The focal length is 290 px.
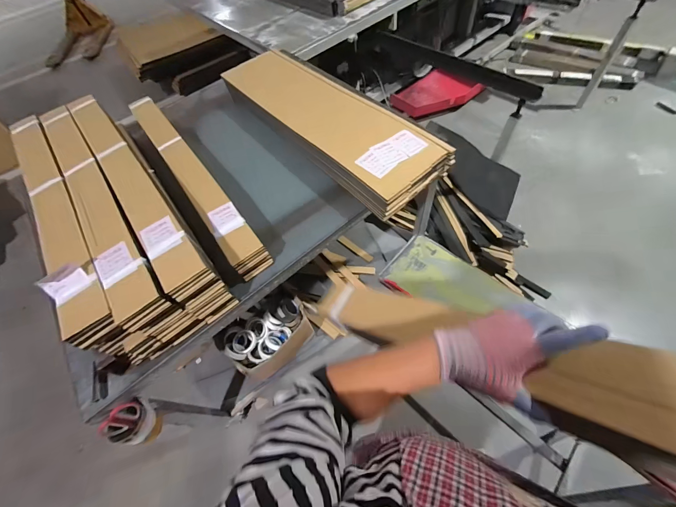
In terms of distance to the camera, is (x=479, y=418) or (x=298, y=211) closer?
(x=298, y=211)

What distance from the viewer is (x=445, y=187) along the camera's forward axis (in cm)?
190.3

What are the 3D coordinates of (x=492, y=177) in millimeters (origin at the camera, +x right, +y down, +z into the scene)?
(931, -460, 1732)

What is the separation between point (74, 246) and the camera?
666 mm

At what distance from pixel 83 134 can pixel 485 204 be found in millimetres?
2015

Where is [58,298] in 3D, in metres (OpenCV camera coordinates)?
(-0.577, 0.093, 0.594)

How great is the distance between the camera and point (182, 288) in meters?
0.61

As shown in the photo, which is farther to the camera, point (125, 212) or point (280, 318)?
point (280, 318)

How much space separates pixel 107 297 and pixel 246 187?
555mm

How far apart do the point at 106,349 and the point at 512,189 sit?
6.149 ft

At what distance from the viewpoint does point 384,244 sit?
1616 mm

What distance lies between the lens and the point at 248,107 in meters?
1.28

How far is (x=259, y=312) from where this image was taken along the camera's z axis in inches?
49.94

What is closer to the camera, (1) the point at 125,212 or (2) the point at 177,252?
(2) the point at 177,252

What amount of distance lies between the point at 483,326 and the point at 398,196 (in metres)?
0.52

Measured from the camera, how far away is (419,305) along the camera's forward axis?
51.3 centimetres

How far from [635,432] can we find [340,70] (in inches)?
91.00

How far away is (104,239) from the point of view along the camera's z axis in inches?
27.94

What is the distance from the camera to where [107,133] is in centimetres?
94.3

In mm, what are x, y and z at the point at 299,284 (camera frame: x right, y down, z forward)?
(-207, 168, 1551)

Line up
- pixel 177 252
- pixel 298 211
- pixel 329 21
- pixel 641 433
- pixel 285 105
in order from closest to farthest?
pixel 641 433, pixel 177 252, pixel 298 211, pixel 285 105, pixel 329 21

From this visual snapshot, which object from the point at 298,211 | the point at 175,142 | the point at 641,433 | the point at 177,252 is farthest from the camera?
the point at 175,142

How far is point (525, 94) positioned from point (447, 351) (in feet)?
5.43
